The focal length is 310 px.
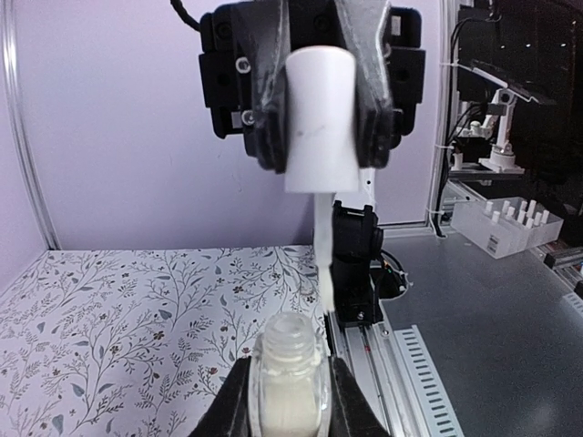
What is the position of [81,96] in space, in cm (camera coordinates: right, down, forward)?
(-47.2, -26.8, 56.6)

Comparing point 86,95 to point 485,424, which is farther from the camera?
point 86,95

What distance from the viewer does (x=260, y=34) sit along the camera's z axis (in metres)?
0.077

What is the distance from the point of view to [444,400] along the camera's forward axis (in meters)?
0.300

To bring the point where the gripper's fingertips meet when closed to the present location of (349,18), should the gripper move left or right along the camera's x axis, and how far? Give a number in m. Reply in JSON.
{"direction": "right", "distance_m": 0.018}

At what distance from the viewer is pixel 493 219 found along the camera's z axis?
1.963ft

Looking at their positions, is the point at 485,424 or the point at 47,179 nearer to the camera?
the point at 485,424

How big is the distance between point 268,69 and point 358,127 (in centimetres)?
2.5

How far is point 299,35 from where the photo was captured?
111 millimetres

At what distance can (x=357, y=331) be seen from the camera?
42.6 centimetres

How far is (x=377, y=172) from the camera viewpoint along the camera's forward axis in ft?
2.185

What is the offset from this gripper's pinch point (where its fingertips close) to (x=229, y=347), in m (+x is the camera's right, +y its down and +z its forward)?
(-0.085, 0.138, 0.316)

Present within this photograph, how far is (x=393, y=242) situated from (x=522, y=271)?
0.967 ft

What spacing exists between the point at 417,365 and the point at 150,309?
0.427 meters

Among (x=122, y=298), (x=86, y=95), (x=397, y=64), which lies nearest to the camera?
(x=397, y=64)

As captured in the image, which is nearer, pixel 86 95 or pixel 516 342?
pixel 516 342

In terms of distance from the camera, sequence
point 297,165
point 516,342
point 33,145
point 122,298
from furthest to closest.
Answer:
point 33,145, point 122,298, point 516,342, point 297,165

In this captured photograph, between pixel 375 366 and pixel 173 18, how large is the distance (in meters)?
0.704

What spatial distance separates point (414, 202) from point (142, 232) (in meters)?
0.664

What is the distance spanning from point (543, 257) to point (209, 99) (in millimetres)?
757

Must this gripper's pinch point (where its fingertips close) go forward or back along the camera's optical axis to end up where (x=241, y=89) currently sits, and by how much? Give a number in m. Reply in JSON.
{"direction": "forward", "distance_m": 0.026}

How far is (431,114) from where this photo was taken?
1.992 feet

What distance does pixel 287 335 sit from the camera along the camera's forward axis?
0.074 meters

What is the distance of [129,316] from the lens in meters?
0.461

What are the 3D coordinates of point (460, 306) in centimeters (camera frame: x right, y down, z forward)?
(28.7, 15.4, 45.0)

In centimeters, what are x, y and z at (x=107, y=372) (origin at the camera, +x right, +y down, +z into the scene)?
(-25.6, 22.5, 35.0)

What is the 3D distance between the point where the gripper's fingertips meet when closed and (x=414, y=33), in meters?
0.148
